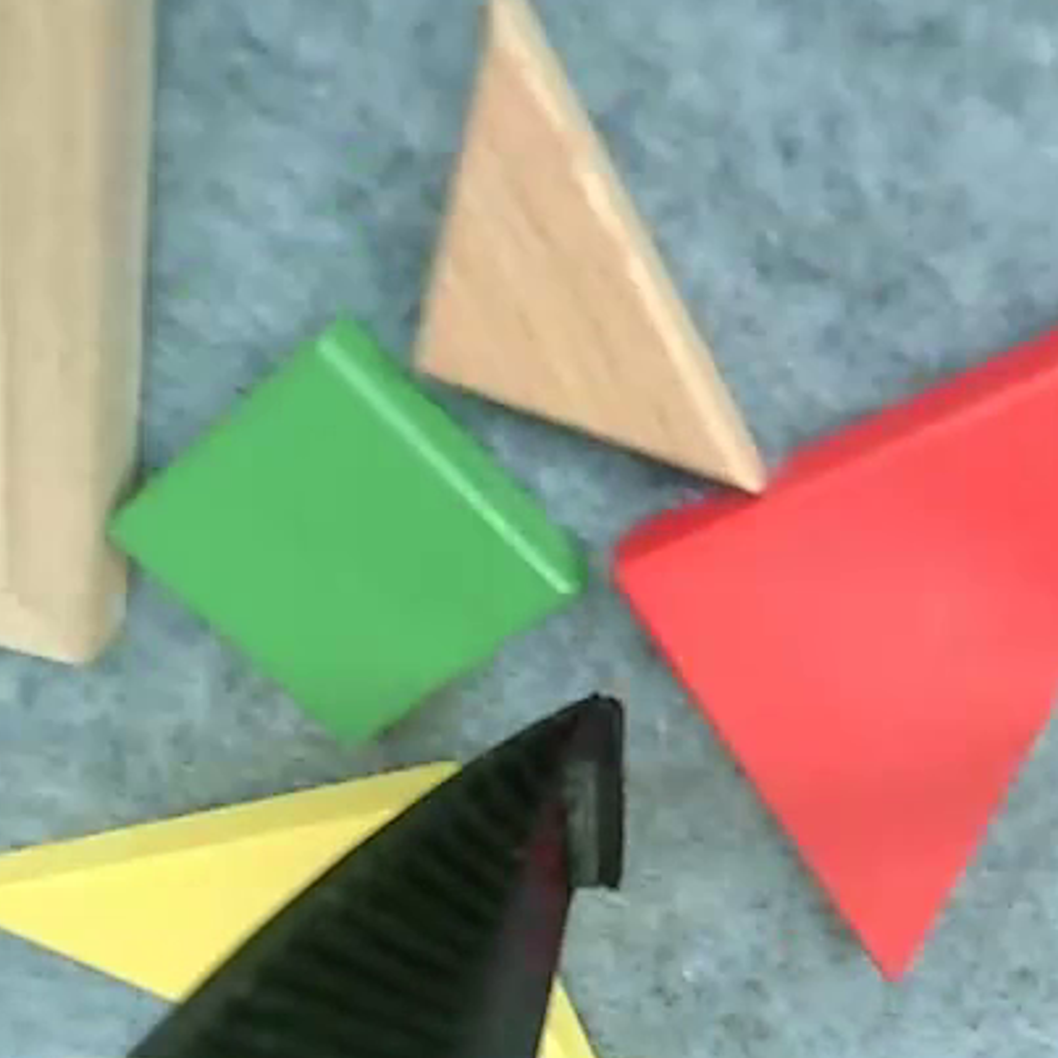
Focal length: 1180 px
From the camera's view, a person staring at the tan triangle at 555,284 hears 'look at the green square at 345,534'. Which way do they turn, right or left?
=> Left
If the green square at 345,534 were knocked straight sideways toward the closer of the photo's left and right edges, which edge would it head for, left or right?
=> Left
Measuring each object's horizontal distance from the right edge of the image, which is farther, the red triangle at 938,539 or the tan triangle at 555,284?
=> The tan triangle
